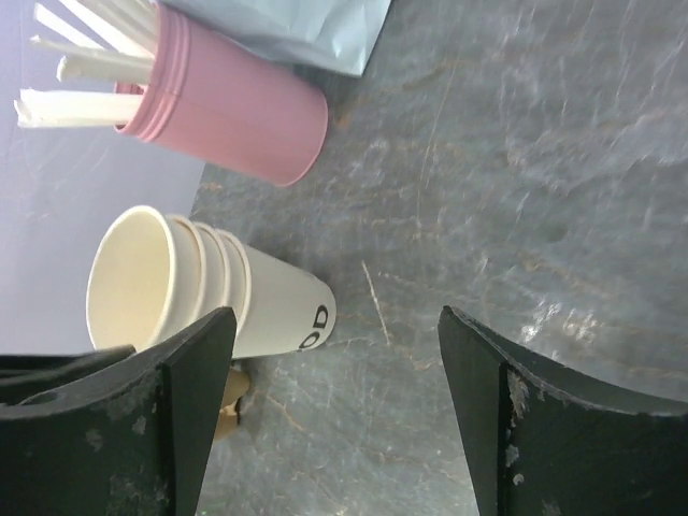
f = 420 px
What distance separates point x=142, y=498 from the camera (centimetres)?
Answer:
Roughly 8.1cm.
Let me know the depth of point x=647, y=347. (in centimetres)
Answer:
19.1cm or so.
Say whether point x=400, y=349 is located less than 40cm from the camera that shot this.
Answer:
Yes
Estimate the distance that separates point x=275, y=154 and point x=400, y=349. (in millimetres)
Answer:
Just about 203mm.
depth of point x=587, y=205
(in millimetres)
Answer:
Depth: 219mm.
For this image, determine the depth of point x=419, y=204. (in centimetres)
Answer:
Looks like 29.9cm.
